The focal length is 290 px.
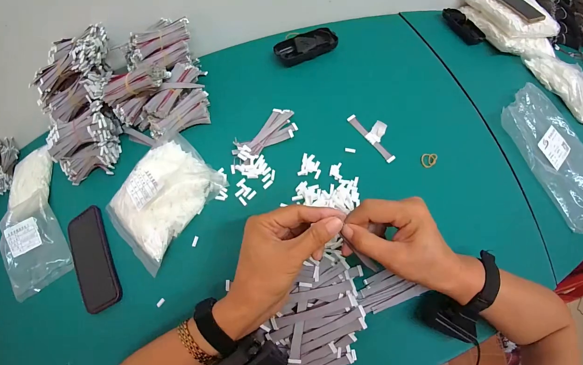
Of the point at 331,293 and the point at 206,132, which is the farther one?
the point at 206,132

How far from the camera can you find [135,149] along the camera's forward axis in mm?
426

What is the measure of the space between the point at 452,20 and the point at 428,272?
1.773 feet

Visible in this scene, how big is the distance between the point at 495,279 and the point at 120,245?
1.558 ft

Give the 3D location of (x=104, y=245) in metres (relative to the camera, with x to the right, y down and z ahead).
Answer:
(-0.276, 0.091, 0.352)

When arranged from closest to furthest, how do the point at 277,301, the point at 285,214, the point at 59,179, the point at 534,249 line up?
the point at 277,301, the point at 285,214, the point at 534,249, the point at 59,179

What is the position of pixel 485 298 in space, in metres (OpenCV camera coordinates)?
(0.197, 0.116, 0.224)

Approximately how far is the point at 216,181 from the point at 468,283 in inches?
12.90

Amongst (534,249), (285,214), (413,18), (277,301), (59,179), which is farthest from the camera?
(413,18)

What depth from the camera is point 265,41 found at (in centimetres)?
48.7

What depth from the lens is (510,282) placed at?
0.779 ft

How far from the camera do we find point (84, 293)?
32.3cm

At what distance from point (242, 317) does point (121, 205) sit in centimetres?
24.9

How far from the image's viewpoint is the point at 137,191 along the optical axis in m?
0.346

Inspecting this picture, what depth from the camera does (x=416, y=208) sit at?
232mm

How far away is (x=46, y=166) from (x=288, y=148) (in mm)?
489

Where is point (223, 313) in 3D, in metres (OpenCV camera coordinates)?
(-0.059, 0.114, 0.227)

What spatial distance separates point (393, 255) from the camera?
23.1 centimetres

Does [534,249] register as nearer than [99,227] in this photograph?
Yes

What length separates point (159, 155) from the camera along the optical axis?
384 millimetres

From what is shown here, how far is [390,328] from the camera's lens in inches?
11.08

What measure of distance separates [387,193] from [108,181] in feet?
1.402

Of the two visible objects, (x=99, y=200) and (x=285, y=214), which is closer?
(x=285, y=214)
